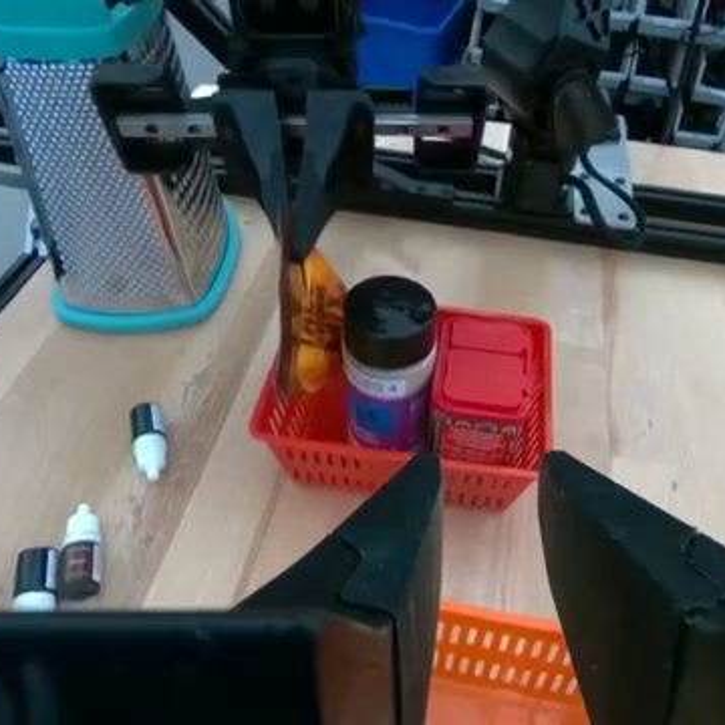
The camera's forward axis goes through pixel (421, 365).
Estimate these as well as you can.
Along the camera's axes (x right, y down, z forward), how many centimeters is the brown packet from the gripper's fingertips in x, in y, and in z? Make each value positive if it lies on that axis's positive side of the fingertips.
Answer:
(-6.2, -5.4, 18.8)
